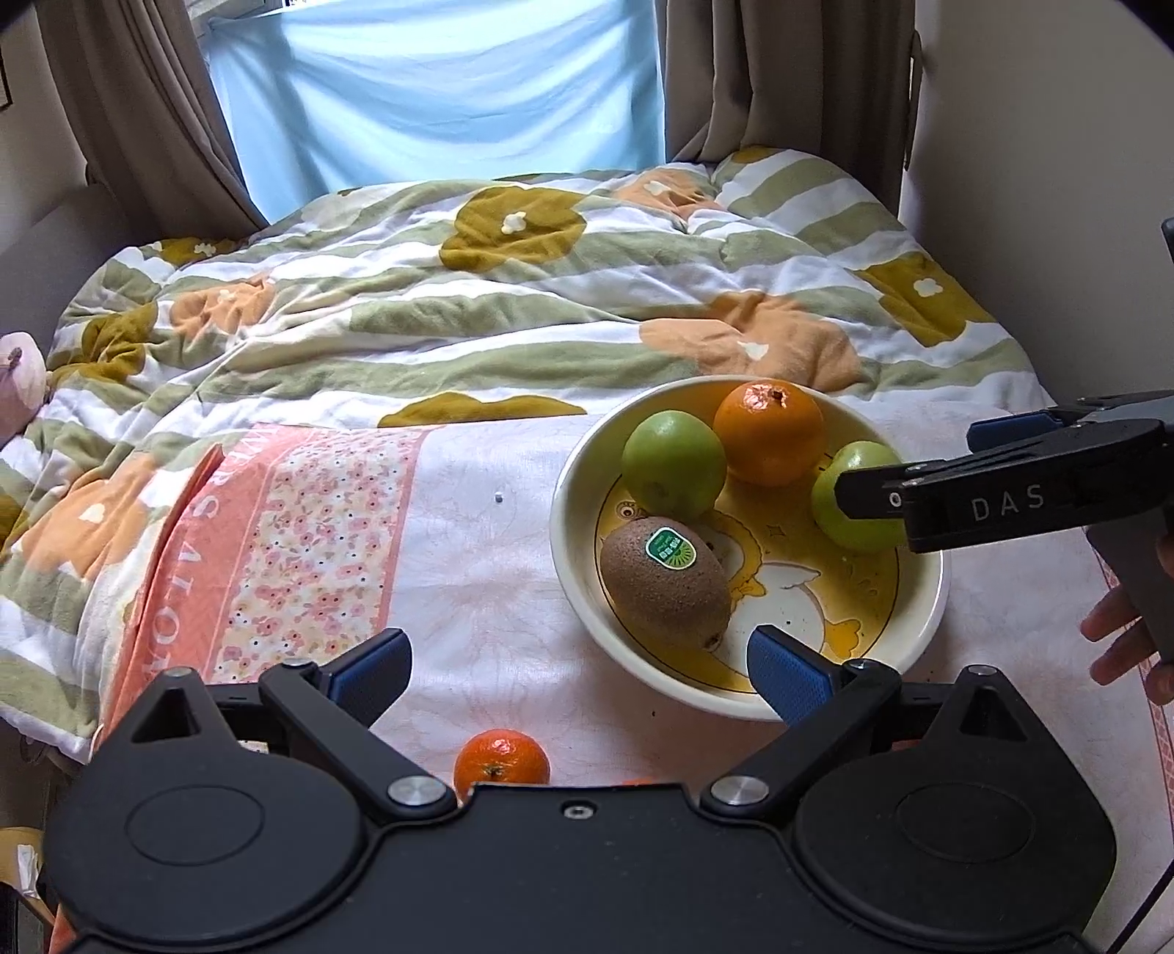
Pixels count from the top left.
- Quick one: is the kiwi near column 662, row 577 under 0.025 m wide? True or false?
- False.
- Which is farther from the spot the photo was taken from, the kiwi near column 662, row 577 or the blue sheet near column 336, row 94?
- The blue sheet.
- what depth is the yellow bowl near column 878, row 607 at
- Approximately 0.239 m.
